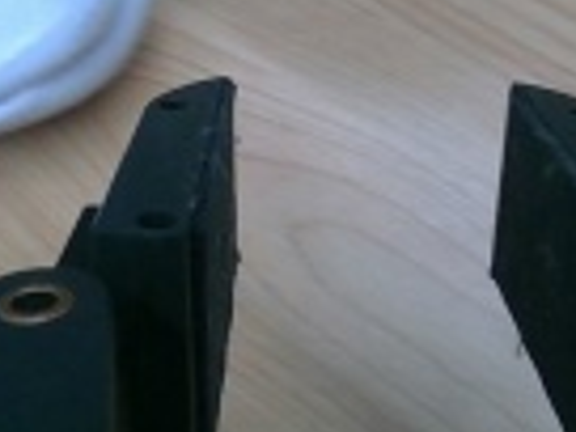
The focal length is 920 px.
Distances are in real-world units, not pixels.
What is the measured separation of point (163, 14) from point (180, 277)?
121mm

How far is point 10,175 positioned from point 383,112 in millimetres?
69

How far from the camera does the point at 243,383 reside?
147mm

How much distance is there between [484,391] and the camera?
0.142 m

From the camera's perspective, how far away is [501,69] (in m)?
0.169

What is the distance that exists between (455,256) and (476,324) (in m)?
0.012

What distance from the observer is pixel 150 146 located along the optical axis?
8.7cm

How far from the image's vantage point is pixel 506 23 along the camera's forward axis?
0.173m

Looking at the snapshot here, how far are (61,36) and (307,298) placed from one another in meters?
0.065

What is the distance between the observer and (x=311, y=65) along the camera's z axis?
0.174 metres

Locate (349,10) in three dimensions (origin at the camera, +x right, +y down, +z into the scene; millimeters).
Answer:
(12, -41, 179)

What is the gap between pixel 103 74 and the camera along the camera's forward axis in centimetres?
17.1

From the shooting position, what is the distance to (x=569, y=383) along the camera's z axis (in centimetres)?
8.5

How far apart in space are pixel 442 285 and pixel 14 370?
9.8 cm

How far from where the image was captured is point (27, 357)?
0.064 metres

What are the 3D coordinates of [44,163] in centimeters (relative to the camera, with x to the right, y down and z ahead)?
(-4.5, -1.0, 17.0)

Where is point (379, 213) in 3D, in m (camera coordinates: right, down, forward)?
(0.016, -0.001, 0.158)

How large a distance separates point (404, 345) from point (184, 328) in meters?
0.078
